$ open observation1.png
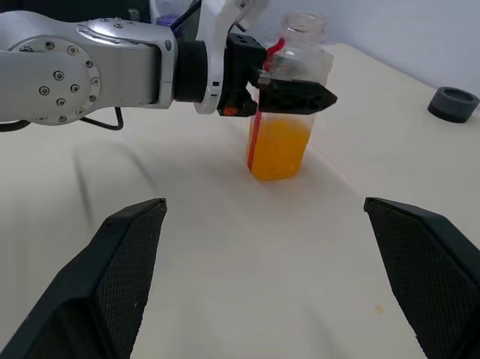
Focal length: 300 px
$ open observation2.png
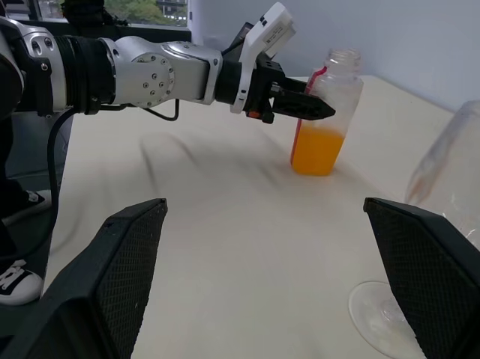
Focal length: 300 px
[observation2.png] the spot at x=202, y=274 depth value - 10.0 inches
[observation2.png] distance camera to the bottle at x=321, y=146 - 14.7 inches
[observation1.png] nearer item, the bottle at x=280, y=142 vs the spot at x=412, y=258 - The spot at x=412, y=258
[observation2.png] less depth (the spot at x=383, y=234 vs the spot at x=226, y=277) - The spot at x=383, y=234
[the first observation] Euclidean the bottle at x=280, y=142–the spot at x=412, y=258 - 9.0 inches
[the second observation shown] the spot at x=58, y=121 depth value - 11.7 inches
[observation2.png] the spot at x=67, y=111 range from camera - 11.1 inches
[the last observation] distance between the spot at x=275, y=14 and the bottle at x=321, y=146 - 6.4 inches
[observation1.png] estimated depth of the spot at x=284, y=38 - 9.8 inches
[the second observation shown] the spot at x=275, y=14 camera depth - 11.4 inches
